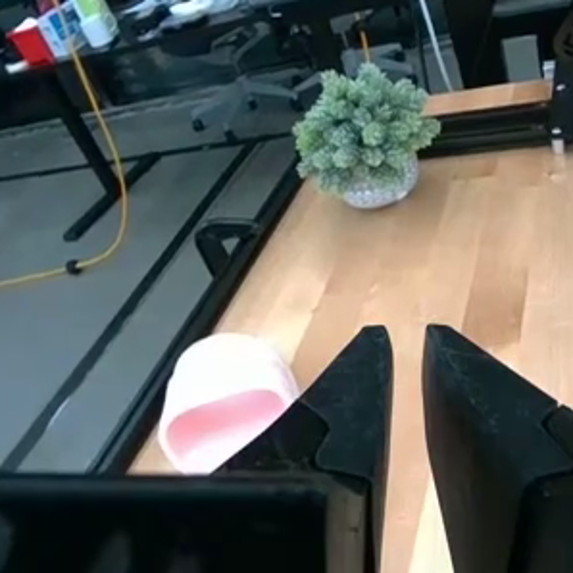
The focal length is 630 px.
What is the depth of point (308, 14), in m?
1.072
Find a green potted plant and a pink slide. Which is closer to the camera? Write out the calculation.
Green potted plant: pixel (366, 129), depth ≈ 59.7 cm
Pink slide: pixel (233, 389), depth ≈ 45.4 cm
Comparison: 45.4 < 59.7
Closer to the camera: pink slide
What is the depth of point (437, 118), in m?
0.790
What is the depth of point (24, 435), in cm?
194.3
